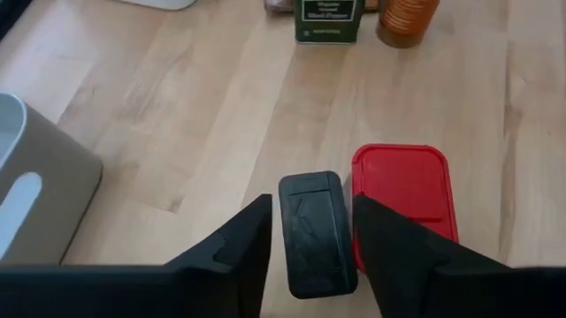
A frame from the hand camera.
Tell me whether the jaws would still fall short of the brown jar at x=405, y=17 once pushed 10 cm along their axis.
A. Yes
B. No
A
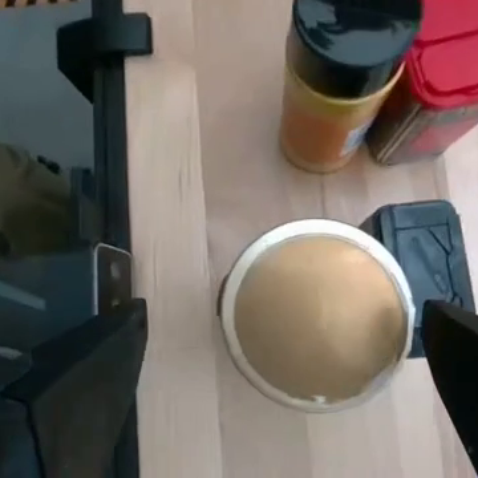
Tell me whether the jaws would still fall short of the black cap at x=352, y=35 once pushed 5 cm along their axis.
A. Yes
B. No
A
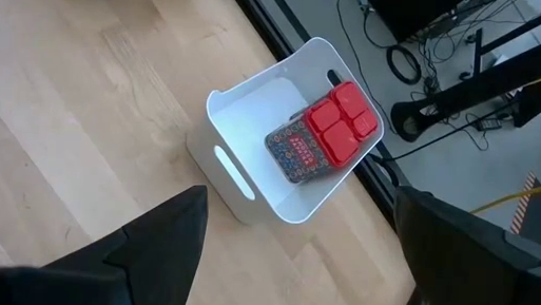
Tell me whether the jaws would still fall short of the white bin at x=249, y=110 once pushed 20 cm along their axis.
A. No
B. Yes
B
